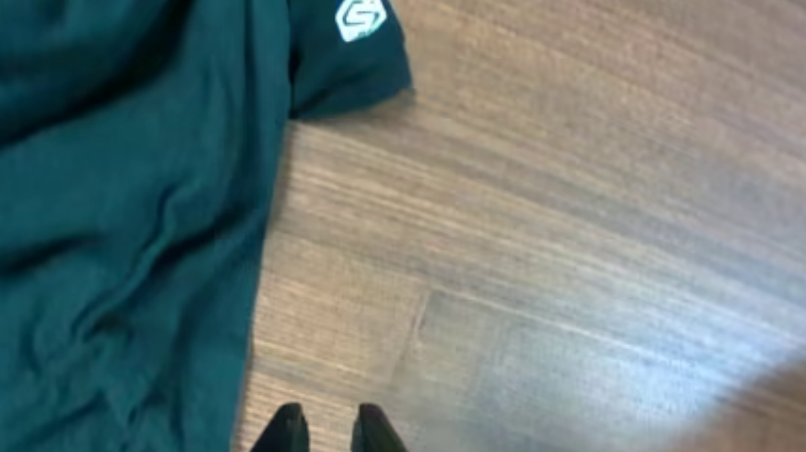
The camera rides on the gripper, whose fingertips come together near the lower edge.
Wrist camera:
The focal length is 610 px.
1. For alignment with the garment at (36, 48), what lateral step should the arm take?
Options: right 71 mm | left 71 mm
left 71 mm
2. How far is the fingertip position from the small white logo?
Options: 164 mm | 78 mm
164 mm
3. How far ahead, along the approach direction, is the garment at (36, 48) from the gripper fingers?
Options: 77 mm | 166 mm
77 mm
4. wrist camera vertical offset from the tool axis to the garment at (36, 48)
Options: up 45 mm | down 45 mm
up 45 mm
